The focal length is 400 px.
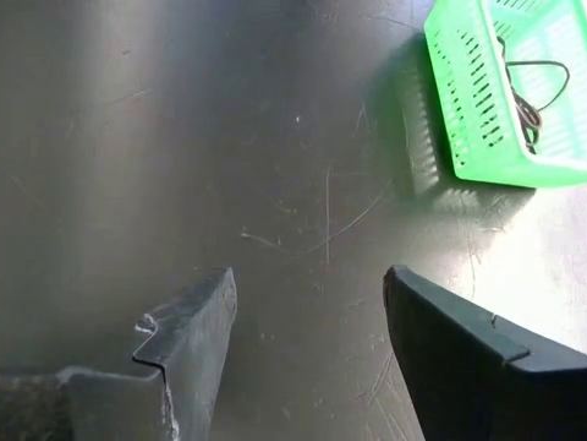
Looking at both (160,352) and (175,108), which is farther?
(175,108)

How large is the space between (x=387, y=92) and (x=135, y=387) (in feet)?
0.833

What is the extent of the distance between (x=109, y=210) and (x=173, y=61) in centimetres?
8.7

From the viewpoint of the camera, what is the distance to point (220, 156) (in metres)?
0.200

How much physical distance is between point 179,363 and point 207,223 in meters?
0.130

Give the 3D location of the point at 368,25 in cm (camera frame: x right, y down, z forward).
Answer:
(5.2, -13.5, 27.6)

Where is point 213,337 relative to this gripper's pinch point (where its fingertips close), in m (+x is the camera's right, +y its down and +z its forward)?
(-0.023, 0.005, -0.028)

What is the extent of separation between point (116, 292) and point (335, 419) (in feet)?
0.380

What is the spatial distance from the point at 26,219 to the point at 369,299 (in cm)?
16.5

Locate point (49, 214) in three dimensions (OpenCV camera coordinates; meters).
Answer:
(-0.101, -0.002, 0.160)

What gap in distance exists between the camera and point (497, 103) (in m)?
0.228

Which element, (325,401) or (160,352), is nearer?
(160,352)

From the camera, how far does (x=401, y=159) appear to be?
251 millimetres

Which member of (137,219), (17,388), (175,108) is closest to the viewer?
(17,388)

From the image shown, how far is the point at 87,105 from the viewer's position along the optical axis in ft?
0.588

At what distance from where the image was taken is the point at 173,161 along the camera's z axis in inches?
7.43

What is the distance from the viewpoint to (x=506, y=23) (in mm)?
308

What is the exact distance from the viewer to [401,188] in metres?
0.245

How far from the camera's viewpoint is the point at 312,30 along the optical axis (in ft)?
0.828

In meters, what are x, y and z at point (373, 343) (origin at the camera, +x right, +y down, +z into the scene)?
(0.041, 0.064, 0.206)

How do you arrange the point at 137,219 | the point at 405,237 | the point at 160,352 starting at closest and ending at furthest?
the point at 160,352 < the point at 137,219 < the point at 405,237

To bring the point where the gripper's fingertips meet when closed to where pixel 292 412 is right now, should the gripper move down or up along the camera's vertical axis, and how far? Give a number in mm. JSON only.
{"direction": "down", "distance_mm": 68}

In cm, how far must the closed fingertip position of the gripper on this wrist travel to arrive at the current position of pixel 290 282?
8.8

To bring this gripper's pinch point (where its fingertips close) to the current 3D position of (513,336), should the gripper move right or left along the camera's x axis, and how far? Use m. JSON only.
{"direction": "right", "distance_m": 0.031}

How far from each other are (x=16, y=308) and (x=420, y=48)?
292 mm

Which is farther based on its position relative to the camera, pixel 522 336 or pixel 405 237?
pixel 405 237

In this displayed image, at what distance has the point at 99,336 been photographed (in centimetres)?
15.6
